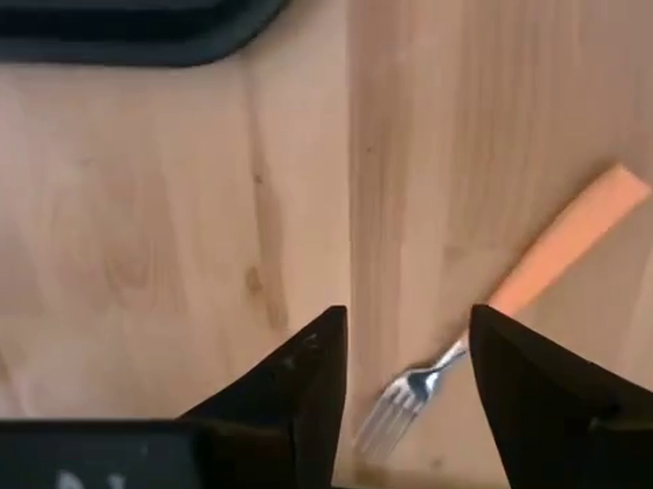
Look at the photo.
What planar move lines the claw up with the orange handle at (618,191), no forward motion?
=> Right by 10.3 cm and up by 1.2 cm.
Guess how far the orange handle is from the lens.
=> Approximately 20.1 cm.
